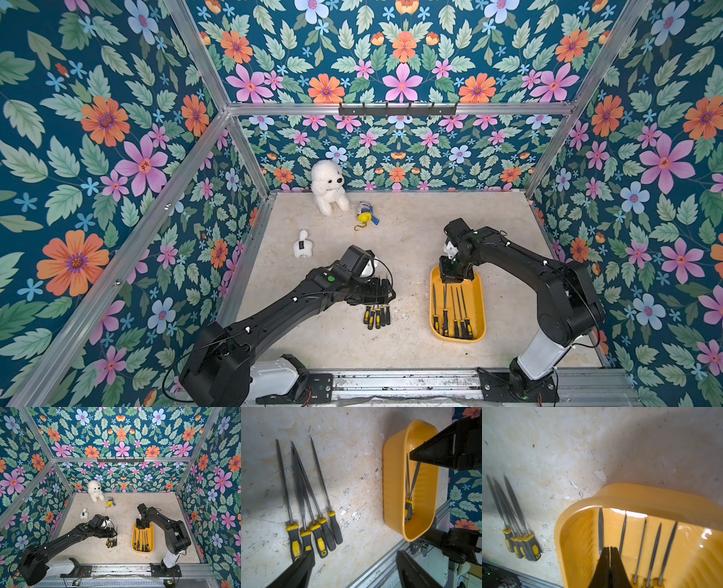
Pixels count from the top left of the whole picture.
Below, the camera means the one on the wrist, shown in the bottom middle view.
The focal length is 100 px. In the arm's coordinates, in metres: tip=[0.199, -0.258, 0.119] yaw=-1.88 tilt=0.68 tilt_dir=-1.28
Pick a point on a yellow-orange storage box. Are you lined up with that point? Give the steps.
Yellow-orange storage box: pixel (391, 482)
Going straight down, the gripper lands at: (326, 524)
Offset right in the image: about 0.142 m
Offset up in the image: about 0.069 m
Image right, in the arm's axes = (cos(yaw), sin(yaw)) = (cos(-1.88), sin(-1.88)) = (-0.304, -0.953)
Image up, in the arm's axes = (-sin(yaw), cos(yaw)) = (0.953, -0.304)
Move = offset right * image right + offset up * image up = 0.142 * (-0.304, -0.953) + 0.069 * (0.953, -0.304) = (0.023, -0.156) m
Goal = tip + move = (0.199, -0.258) + (0.023, -0.156) = (0.222, -0.414) m
Distance to move = sqrt(0.023^2 + (-0.156)^2) = 0.158 m
Lined up (within 0.02 m)? 0.158 >= 0.02, so no
